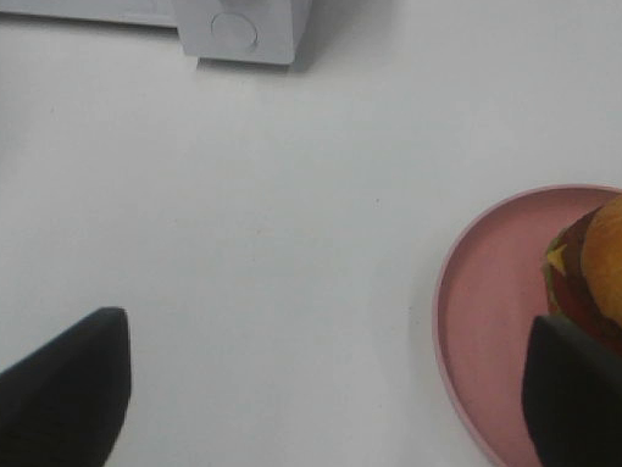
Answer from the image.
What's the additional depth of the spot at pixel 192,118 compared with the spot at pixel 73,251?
The range offset of the spot at pixel 192,118 beyond the spot at pixel 73,251 is 62 mm.

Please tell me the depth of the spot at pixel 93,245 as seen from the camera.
Relative to the camera, the spot at pixel 93,245 sits at a depth of 410 mm.

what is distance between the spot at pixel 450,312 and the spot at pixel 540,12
In the real scene, the spot at pixel 450,312 and the spot at pixel 540,12 are separated by 323 mm, point to point.

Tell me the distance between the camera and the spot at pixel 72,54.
From where the picture was taken, the spot at pixel 72,54 is about 515 mm away.

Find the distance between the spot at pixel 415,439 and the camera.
The z-distance from the camera to the spot at pixel 415,439 is 330 mm.

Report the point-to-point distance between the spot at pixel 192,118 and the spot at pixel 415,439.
The distance from the spot at pixel 192,118 to the spot at pixel 415,439 is 284 mm.

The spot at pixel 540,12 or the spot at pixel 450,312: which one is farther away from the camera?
In this photo, of the spot at pixel 540,12 and the spot at pixel 450,312, the more distant one is the spot at pixel 540,12.

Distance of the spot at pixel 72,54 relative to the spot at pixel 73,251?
The Euclidean distance from the spot at pixel 73,251 to the spot at pixel 72,54 measures 199 mm.

